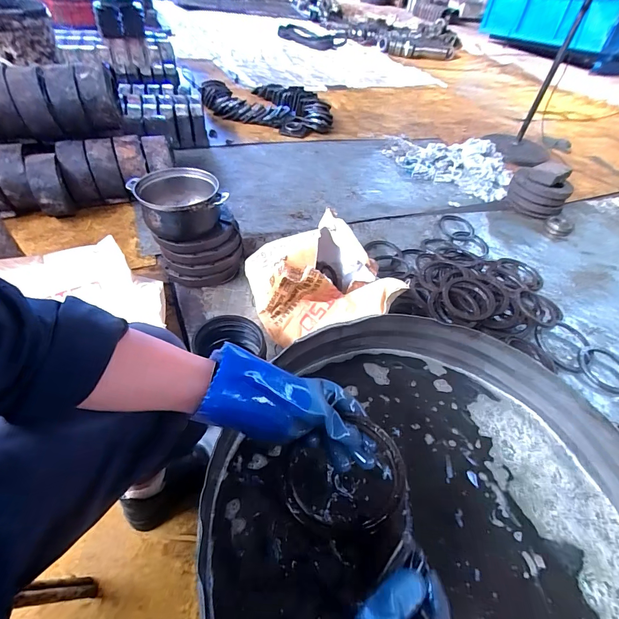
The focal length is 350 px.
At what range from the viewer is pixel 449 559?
0.422 metres

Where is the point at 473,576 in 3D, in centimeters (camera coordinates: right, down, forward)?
(19.3, 31.6, 41.1)

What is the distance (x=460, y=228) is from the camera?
126.1 centimetres

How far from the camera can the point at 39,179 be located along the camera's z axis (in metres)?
1.055

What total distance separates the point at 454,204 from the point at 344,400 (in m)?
1.276

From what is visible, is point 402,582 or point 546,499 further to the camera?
point 546,499

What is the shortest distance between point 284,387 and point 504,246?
1.198 m

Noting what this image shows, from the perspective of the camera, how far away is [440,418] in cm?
54.5

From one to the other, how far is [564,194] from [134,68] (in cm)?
206.9

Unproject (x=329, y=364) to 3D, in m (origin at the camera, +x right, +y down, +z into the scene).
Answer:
(0.035, 0.093, 0.590)

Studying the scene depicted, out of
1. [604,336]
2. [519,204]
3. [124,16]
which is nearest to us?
[604,336]

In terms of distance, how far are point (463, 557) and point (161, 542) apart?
0.527 metres

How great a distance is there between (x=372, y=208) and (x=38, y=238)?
1.147m

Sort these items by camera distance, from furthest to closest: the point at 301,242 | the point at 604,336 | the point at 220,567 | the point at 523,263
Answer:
1. the point at 523,263
2. the point at 604,336
3. the point at 301,242
4. the point at 220,567

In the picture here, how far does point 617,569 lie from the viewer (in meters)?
0.430

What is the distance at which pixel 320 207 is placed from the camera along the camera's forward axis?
1.356 m

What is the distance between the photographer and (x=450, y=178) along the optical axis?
1483mm

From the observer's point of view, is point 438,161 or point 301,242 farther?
point 438,161

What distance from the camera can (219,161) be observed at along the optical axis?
147.9 cm

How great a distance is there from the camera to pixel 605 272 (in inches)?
47.01

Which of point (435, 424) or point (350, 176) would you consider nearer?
point (435, 424)

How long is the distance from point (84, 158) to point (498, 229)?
1.464 m

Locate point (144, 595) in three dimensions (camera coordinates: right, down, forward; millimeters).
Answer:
(-280, 487, 592)
